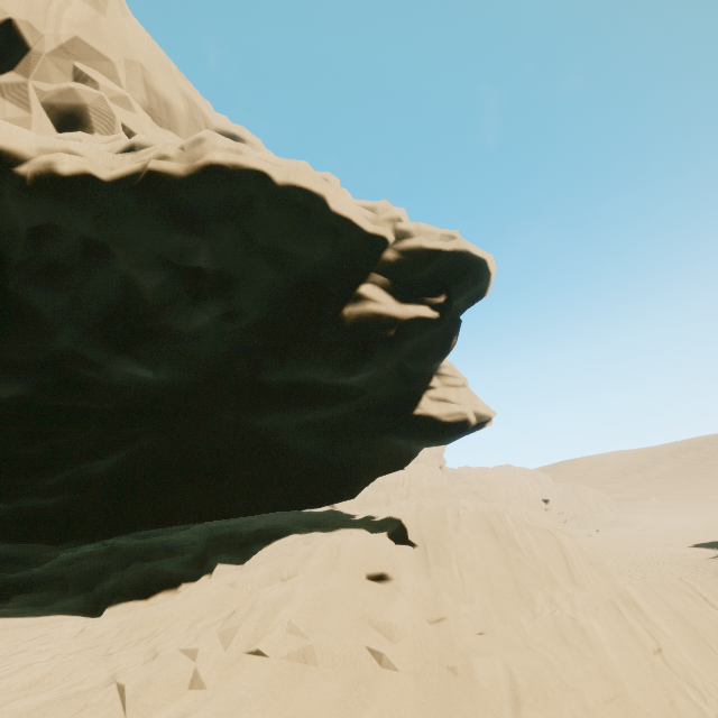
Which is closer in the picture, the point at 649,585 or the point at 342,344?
the point at 342,344

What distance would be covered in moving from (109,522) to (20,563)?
284 cm

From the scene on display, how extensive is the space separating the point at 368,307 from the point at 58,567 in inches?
524

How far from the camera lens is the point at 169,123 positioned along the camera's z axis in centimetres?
2306

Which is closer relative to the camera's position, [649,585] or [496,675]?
[496,675]

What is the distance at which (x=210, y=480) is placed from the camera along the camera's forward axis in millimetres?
10102

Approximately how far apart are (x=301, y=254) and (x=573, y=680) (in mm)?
11399

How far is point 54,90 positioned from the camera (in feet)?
55.1

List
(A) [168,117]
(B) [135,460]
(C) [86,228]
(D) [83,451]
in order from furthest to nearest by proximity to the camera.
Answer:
(A) [168,117] > (B) [135,460] > (D) [83,451] > (C) [86,228]

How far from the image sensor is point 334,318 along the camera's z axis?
8.89m

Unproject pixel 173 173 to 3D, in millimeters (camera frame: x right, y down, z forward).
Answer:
(-3473, -3473, 6715)

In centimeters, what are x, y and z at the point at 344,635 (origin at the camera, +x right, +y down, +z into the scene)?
(-19, 374, 485)

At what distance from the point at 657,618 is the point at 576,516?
206 feet

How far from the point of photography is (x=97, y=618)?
300 inches

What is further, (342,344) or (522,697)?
(342,344)

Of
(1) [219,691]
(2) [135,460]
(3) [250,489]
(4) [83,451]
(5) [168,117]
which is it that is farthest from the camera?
(5) [168,117]

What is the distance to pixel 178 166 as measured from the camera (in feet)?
22.0

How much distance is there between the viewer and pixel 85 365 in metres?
8.45

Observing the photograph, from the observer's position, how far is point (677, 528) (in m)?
47.3

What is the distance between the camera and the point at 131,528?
32.4 ft

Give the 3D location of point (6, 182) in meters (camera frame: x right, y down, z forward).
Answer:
(-6.20, -3.11, 6.31)

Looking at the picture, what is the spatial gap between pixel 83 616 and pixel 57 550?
259 cm

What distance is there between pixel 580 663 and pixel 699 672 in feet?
18.3
